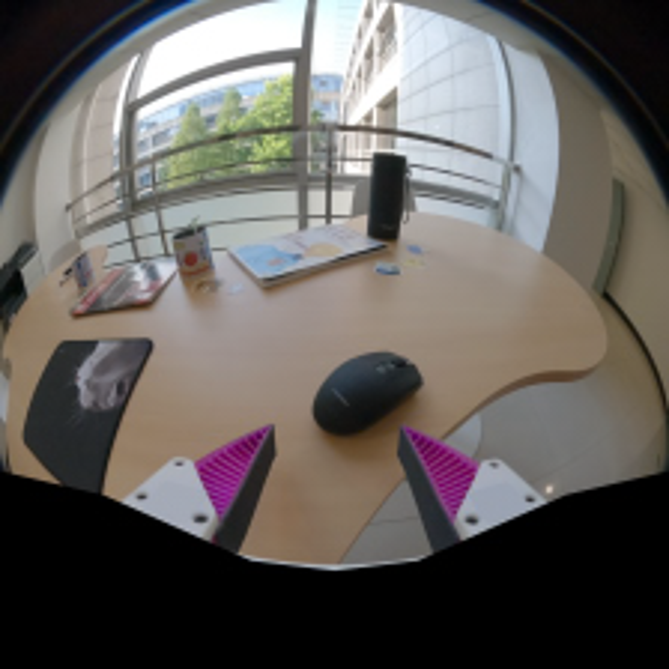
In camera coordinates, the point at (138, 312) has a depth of 348 mm.
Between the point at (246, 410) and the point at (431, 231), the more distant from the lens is the point at (431, 231).
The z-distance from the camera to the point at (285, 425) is 218 mm.
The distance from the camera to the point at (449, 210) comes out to 1745 mm.
